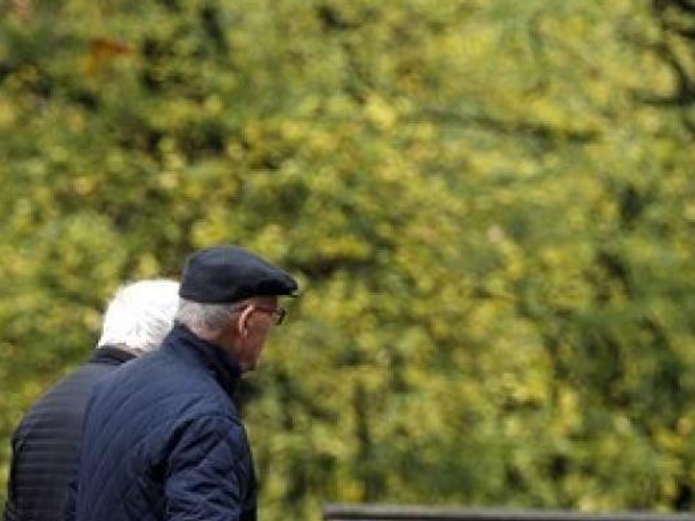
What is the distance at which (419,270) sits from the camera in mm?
45476

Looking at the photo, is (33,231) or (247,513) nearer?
(247,513)

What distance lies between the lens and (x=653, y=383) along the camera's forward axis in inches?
1800

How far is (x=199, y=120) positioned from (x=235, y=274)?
33.2 metres

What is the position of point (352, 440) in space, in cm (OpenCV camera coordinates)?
(3, 118, 4545)

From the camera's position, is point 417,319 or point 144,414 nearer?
point 144,414

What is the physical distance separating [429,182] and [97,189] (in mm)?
2796

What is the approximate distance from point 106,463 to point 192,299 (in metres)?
0.37

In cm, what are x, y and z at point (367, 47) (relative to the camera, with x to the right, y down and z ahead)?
(14, -146, 4766)

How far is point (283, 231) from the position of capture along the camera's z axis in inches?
1805

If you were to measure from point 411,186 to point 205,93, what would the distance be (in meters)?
2.89

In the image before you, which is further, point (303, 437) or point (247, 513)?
point (303, 437)

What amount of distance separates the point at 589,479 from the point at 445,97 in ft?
13.6

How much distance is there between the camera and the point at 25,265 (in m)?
45.4

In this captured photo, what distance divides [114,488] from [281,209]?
32.7 m

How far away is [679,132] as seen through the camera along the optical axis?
145 feet

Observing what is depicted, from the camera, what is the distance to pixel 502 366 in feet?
148

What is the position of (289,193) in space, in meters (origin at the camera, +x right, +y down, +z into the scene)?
(-0.39, -0.45, 46.36)

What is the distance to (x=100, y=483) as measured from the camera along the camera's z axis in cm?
1390

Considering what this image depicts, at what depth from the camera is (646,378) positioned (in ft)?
150

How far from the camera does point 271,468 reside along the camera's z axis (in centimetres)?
4545
